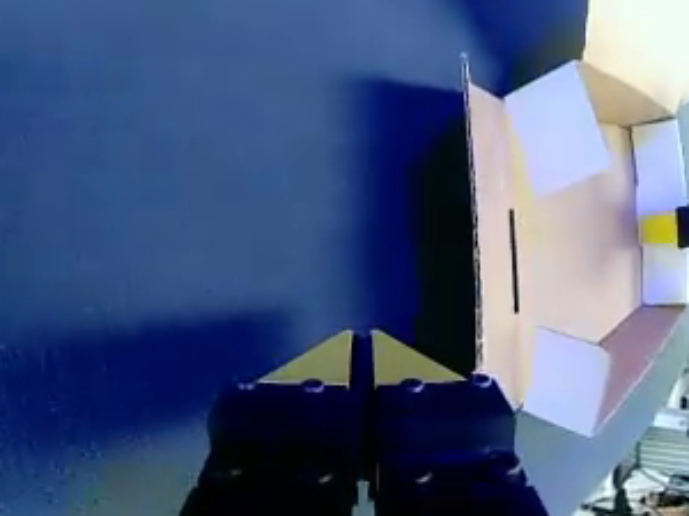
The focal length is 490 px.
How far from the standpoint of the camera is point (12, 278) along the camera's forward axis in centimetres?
8.7

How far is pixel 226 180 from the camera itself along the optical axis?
118 mm

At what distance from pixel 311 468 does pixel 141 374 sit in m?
0.055

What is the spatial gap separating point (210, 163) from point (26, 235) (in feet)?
0.159

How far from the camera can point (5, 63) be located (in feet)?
0.266

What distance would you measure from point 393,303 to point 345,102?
0.214 ft

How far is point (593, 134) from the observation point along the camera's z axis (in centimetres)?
15.6

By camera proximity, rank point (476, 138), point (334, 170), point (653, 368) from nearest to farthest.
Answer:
1. point (334, 170)
2. point (476, 138)
3. point (653, 368)

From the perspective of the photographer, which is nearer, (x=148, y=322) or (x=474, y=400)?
(x=474, y=400)

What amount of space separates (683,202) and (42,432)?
1.195 ft

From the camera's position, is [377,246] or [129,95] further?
[377,246]

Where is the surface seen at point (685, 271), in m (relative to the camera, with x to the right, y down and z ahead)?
(0.241, 0.022, 0.287)

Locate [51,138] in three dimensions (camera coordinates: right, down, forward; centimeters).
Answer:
(-6.5, -2.3, 9.0)

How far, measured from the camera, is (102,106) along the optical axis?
0.318 feet

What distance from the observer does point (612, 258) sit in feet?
0.881

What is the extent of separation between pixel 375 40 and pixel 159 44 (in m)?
0.073

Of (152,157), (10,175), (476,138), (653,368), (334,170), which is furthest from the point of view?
(653,368)

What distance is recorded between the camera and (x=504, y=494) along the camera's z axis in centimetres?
6.9

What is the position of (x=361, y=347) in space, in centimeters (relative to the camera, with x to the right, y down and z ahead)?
(0.4, 2.1, 10.9)

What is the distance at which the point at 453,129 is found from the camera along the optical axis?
0.170 m

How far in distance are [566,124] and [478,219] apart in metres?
0.052

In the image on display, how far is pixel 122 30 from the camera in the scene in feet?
0.319

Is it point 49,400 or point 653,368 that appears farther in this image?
point 653,368
